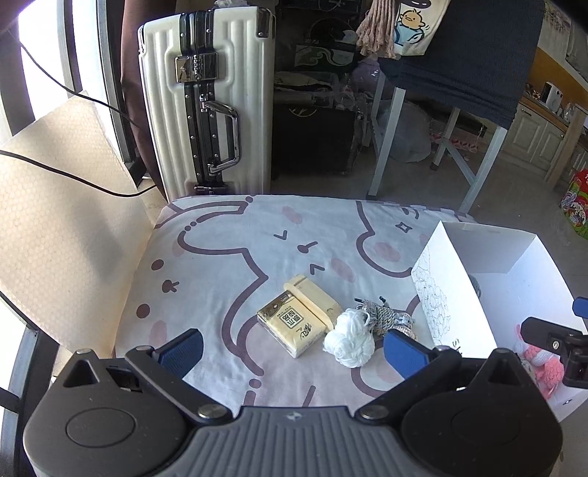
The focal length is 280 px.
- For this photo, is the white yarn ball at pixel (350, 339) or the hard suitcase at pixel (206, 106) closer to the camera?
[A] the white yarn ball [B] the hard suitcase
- [A] the white yarn ball
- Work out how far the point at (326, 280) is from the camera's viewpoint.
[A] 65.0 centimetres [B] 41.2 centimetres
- [B] 41.2 centimetres
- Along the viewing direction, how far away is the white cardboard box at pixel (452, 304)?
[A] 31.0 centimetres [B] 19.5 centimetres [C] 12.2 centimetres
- [A] 31.0 centimetres
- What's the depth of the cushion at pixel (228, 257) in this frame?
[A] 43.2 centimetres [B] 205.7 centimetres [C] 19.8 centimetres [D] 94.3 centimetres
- [A] 43.2 centimetres
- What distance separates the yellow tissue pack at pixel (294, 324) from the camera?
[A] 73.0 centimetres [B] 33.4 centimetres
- [B] 33.4 centimetres
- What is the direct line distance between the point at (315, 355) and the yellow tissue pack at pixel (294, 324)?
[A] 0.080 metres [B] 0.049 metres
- [B] 0.049 metres
